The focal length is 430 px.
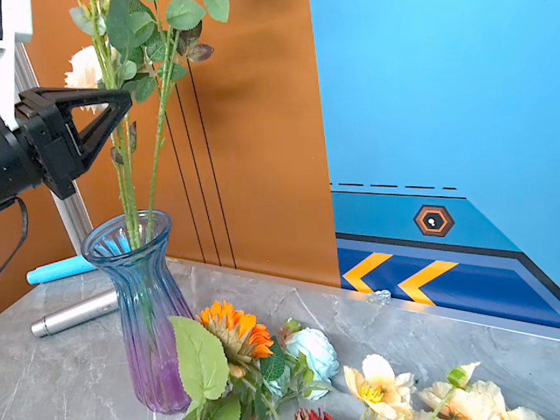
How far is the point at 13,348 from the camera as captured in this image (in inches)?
25.96

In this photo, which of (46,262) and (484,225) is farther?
(46,262)

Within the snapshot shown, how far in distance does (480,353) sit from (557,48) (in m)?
0.319

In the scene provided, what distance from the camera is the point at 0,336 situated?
0.692m

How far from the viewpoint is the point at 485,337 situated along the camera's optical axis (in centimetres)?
56.9

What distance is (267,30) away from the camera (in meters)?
0.577

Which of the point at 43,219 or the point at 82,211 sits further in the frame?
the point at 82,211

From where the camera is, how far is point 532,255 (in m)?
0.568

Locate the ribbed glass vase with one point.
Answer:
(148, 315)

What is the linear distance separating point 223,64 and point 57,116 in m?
0.350

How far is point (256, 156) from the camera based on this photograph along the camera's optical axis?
67.4 centimetres

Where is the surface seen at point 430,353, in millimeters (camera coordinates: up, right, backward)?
(-166, 181, -555)

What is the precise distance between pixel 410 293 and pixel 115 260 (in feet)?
1.456

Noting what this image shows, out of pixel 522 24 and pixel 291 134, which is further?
pixel 291 134

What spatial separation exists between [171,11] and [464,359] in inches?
19.74

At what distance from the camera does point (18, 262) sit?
0.835 meters

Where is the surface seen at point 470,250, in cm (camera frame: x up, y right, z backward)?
(-5.1, 24.3, -59.9)

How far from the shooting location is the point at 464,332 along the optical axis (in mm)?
579
